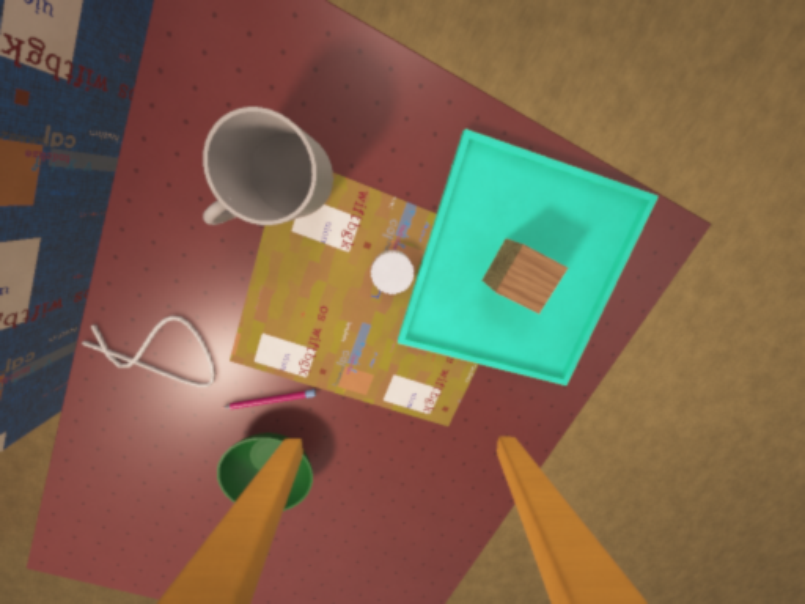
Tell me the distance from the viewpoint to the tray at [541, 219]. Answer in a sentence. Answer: The tray lies at roughly 0.397 metres from the camera.
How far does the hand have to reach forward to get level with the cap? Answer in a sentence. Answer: The axial distance from the jaws to the cap is 0.293 metres.
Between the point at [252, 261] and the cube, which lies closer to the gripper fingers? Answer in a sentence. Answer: For the point at [252, 261] versus the cube, the item nearer the tool tip is the cube.
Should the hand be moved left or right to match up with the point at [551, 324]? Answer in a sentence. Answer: Compared with the jaws, the point at [551, 324] is off to the right.
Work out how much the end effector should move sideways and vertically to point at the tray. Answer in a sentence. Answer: The horizontal and vertical correction to target the tray is 0.166 metres right and 0.042 metres up.
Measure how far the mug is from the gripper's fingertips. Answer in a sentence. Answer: The straight-line distance between the gripper tips and the mug is 0.351 metres.
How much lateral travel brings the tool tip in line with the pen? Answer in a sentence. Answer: The left-right offset of the pen with respect to the end effector is 0.167 metres left.
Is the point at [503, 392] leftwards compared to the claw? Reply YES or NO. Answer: NO
